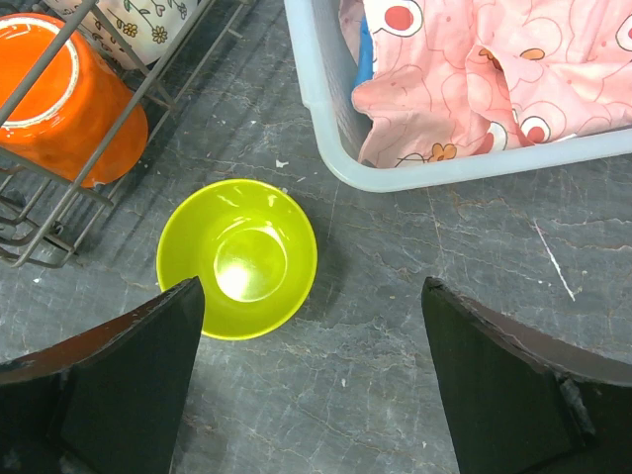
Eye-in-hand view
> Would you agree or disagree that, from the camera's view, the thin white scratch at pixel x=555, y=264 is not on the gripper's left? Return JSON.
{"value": "agree"}
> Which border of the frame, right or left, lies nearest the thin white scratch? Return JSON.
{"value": "right"}
